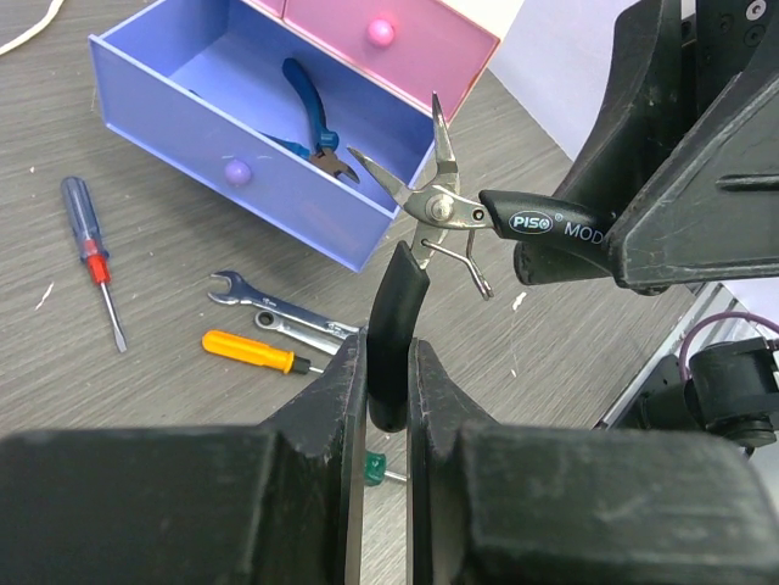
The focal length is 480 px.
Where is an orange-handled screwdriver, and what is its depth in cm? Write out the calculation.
Location: (250, 350)
Opposite edges: (203, 338), (309, 368)
Span in pixels = √((309 - 203)² + (368 - 338)²) = 110 px
Actual span ≈ 8.8 cm
Distance from the camera = focal length · actual span / span in pixels = 480 · 8.8 / 110 = 38.4 cm
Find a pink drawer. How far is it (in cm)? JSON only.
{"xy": [366, 42], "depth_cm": 35.3}
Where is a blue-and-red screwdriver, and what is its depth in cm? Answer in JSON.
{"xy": [93, 250], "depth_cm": 37.6}
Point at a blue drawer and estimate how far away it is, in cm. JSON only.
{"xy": [147, 104], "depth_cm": 32.3}
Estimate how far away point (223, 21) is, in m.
0.43
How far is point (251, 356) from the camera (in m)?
0.39
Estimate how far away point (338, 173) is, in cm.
39.9
